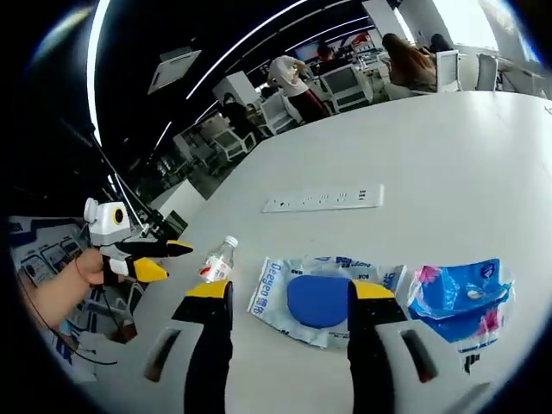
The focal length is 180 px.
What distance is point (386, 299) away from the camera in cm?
7.4

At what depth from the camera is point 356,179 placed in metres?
0.374

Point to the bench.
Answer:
(448, 155)

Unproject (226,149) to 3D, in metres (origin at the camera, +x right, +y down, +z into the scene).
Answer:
(-1.118, -0.945, 3.163)

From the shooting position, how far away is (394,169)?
33.0cm

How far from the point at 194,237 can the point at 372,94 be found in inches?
98.80

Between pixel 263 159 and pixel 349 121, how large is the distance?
414 millimetres

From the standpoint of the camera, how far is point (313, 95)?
2107 millimetres

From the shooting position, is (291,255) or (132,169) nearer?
(291,255)

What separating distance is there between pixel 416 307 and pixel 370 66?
3.112m

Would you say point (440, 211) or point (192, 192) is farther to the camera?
point (192, 192)

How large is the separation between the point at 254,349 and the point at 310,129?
2.741 ft

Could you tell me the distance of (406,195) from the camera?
0.882ft

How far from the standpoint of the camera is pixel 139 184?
396.8 cm

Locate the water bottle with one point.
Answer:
(217, 259)

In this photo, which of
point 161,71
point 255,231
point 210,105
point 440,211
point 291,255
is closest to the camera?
point 440,211

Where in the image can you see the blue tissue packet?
(461, 299)

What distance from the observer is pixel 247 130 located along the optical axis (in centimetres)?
321.8

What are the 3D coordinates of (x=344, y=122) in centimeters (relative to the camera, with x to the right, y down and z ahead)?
(23.6, -32.1, 67.0)

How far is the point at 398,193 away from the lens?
0.283 metres
